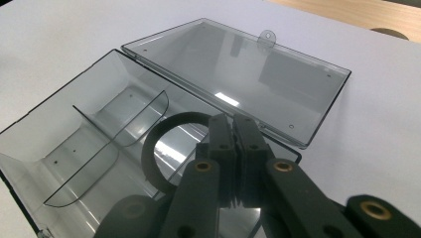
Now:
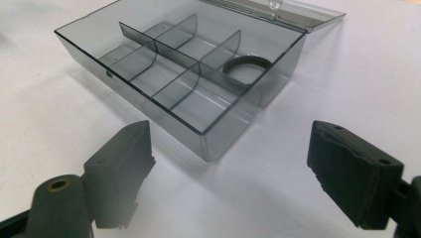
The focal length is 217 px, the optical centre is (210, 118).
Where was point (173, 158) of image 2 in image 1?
out of view
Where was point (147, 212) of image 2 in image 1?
out of view
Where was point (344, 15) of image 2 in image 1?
[349, 74]
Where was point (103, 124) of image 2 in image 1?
out of view
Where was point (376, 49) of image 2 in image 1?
[389, 129]
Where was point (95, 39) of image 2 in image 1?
[45, 132]
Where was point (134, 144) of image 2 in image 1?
on the gripper
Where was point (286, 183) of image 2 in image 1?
out of view
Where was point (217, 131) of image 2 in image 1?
out of view
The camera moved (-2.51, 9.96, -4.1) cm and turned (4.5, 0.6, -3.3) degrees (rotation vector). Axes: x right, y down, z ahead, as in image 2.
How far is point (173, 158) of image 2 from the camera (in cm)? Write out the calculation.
Match in image 1: out of view, so can't triangulate
Depth ~ 15.4 cm
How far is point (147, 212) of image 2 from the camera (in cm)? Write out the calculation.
Match in image 1: out of view, so can't triangulate
Depth ~ 13.3 cm
